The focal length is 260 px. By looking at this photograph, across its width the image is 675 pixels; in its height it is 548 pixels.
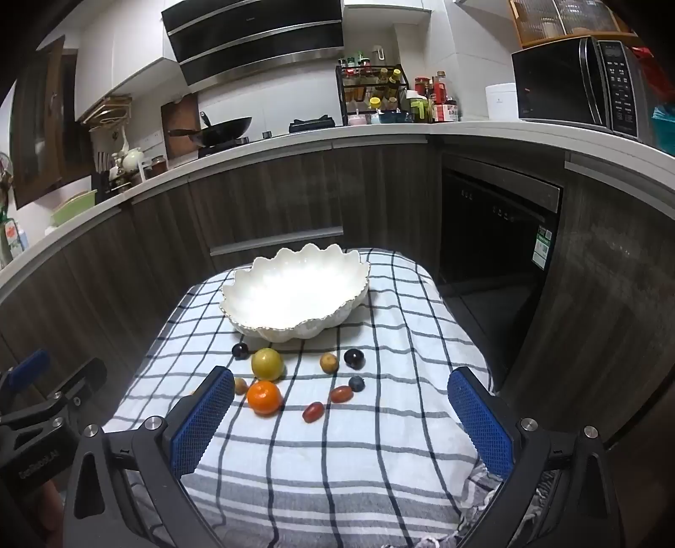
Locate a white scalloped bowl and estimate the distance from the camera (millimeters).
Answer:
(295, 290), 549 millimeters

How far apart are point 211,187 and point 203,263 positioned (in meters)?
0.351

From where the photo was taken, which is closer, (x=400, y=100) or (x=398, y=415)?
(x=398, y=415)

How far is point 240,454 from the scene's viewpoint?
0.248 meters

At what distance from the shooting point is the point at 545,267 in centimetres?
40.5

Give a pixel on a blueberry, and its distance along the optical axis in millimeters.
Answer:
(357,382), 321 millimeters

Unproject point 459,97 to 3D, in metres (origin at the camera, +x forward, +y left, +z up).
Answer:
(0.757, -0.478, 0.787)

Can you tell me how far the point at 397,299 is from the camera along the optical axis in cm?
46.9

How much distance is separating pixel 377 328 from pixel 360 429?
0.181 metres

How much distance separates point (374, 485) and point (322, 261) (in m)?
0.453

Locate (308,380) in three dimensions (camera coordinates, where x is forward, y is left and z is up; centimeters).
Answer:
(34.7, 4.6, -12.6)

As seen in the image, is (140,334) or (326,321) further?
(140,334)

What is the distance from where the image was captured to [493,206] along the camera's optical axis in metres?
0.568

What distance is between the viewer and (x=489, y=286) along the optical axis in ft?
2.221

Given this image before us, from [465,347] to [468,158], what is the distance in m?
0.594

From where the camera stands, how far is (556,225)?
13.66 inches

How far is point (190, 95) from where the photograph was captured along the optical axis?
1.003 meters

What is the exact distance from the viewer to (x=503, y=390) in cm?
60.3

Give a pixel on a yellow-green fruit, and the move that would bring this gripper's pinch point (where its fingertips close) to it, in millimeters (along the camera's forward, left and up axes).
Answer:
(266, 363), offset (208, 103, -63)

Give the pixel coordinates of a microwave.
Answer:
(578, 84)

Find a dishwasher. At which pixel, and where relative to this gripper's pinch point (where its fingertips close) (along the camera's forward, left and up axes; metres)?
(498, 235), offset (0.450, -0.408, 0.180)
